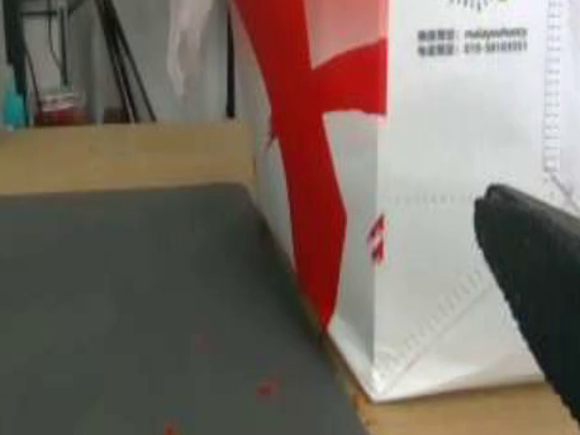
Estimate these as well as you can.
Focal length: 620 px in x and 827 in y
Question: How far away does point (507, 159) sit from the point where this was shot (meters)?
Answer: Around 0.358 meters.

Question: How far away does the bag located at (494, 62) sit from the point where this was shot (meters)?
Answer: Around 0.347 meters.

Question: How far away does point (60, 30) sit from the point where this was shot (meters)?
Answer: Around 2.003 meters.

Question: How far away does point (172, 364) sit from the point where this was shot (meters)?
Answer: Around 0.397 meters.

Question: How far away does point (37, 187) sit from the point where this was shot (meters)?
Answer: Around 0.655 meters.

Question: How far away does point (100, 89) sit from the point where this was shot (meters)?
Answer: Around 2.990 meters.

